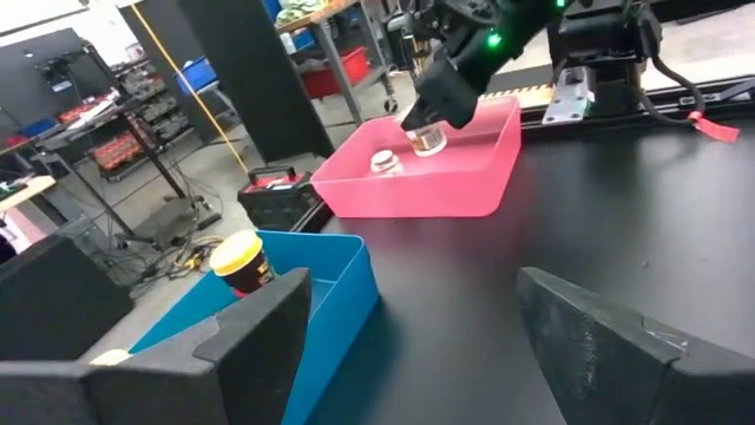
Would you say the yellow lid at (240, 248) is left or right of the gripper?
Left.
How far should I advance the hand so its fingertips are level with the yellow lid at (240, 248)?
Around 21.8 centimeters.
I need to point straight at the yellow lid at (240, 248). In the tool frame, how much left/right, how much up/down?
13.8 centimeters left, then 9.0 centimeters down.
